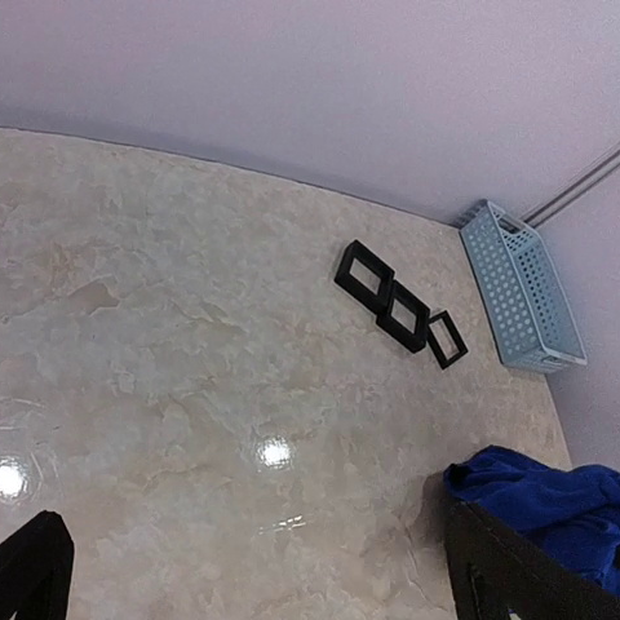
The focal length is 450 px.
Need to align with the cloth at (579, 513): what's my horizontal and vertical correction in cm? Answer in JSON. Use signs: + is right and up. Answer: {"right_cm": 24.7, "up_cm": -16.0}
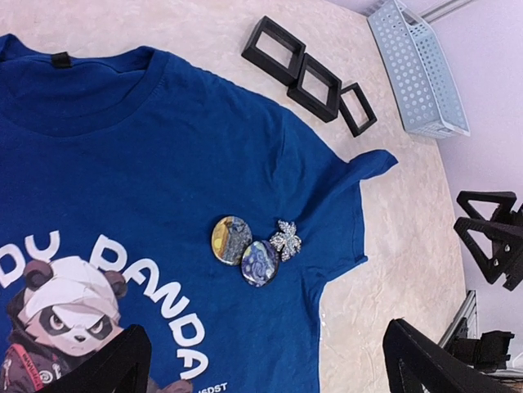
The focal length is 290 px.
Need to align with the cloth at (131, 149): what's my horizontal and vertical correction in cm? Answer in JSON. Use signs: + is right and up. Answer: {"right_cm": -10.7, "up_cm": 2.9}
